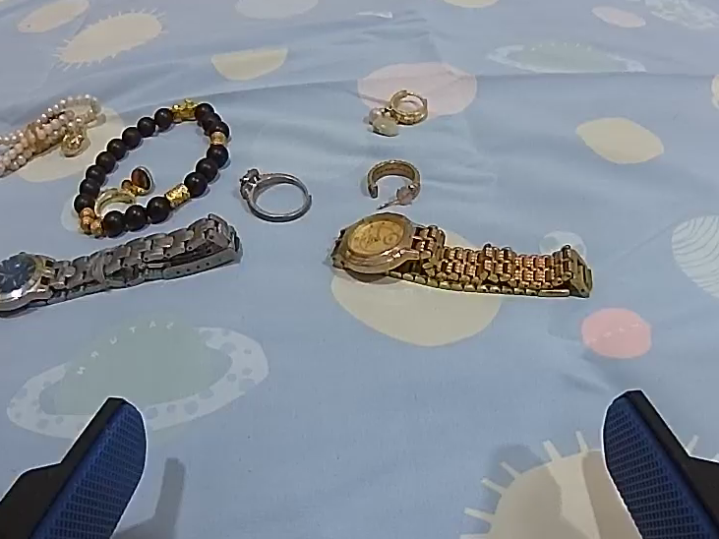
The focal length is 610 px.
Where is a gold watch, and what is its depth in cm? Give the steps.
Pixel: (386, 242)
Opposite edges: (338, 238), (591, 277)
Span in the image = √((591 − 338)² + (277 − 238)²) = 256 px
True span ≈ 7.5 cm
Distance from the camera = focal length × true span ÷ span in the image = 610 × 7.5 ÷ 256 = 17.9 cm
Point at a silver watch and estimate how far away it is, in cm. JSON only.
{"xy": [20, 282], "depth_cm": 17.0}
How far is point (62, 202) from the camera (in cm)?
20.7
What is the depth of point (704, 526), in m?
0.070
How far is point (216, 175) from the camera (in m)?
0.208
